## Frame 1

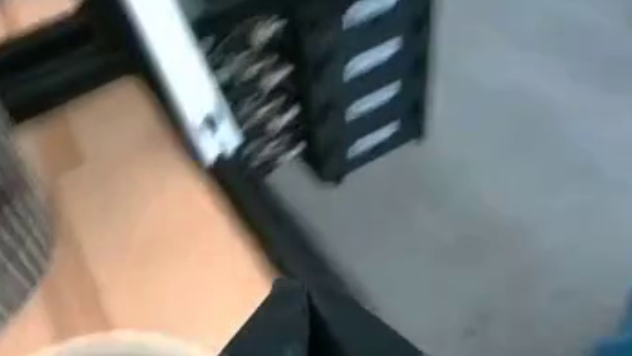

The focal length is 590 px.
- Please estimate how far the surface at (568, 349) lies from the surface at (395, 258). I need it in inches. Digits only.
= 13.3
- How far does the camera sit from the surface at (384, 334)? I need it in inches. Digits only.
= 3.2
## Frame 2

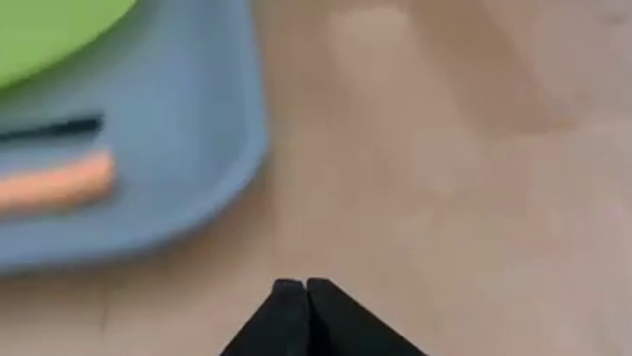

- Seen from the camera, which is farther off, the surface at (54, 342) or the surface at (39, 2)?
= surface at (39, 2)
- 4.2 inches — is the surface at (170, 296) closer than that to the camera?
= No
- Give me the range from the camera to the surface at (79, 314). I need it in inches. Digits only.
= 8.3
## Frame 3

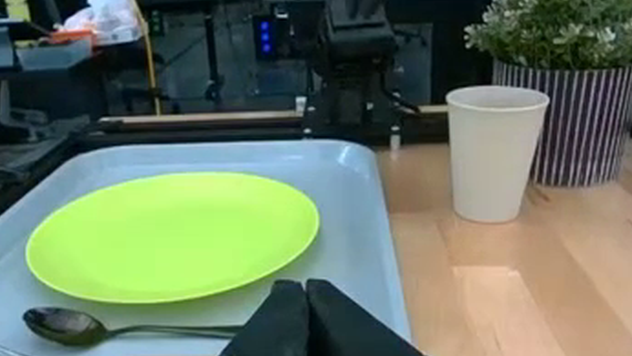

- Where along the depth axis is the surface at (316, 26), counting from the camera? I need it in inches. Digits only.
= 28.3
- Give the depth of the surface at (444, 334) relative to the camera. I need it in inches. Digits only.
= 15.6
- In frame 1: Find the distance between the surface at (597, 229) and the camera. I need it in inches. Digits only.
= 47.0
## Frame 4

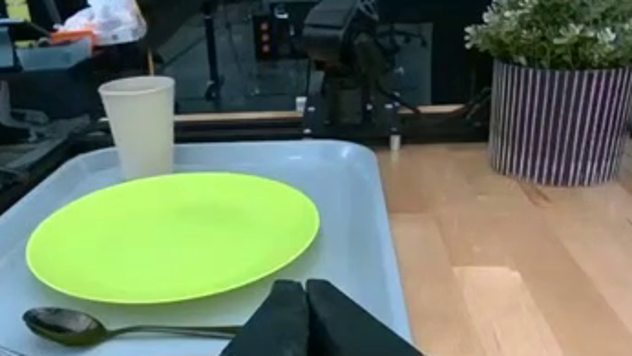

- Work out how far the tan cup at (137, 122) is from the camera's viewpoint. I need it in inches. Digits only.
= 24.4
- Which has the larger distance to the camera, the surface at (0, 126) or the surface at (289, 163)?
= surface at (0, 126)
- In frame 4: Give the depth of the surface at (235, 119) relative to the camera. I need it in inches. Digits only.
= 33.2
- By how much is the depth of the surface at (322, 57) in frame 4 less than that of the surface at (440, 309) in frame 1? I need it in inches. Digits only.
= 15.5
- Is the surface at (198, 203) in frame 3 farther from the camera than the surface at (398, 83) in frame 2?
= Yes
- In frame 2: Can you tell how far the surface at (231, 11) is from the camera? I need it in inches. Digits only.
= 13.2
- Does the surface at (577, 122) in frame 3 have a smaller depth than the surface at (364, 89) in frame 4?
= Yes
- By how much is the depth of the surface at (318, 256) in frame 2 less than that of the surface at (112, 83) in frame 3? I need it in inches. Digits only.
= 83.5
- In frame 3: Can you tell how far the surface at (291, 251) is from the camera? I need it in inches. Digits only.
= 18.4
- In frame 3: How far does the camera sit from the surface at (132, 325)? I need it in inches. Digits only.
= 15.8
